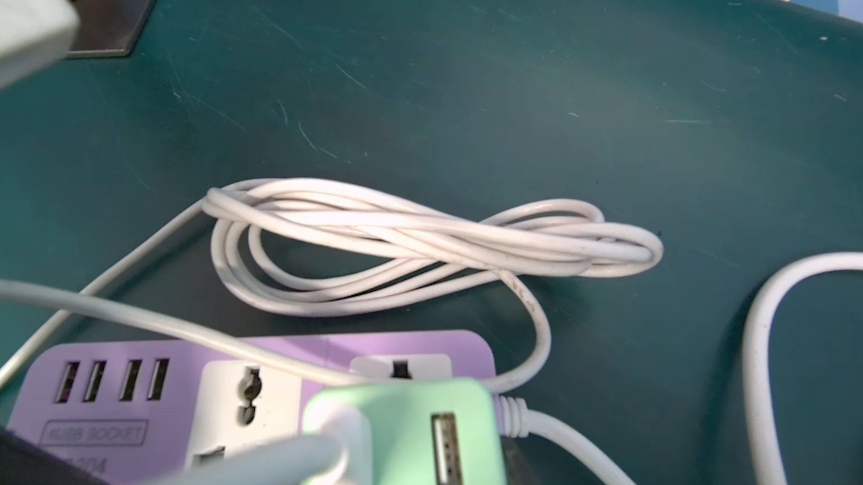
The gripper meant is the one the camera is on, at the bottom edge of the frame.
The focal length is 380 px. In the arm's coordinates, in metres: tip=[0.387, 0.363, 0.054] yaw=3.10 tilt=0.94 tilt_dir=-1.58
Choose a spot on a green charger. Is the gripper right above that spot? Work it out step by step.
Green charger: pixel (404, 461)
Where the gripper would land: (397, 466)
Gap right in the image ≈ 0.003 m
Gap up in the image ≈ 0.001 m
Image right, in the arm's axes = (cos(yaw), sin(yaw)) = (cos(3.10), sin(3.10)) = (-0.999, 0.042)
Image up, in the arm's axes = (-sin(yaw), cos(yaw)) = (-0.042, -0.999)
Move = gap right × image right + gap up × image up = 0.003 × (-0.999, 0.042) + 0.001 × (-0.042, -0.999) = (-0.003, -0.001) m
New position = tip + move = (0.387, 0.363) + (-0.003, -0.001) = (0.384, 0.362) m
Length of the move = √((-0.003)² + (-0.001)²) = 0.003 m
Lined up (within 0.02 m)? 0.003 < 0.02, so yes
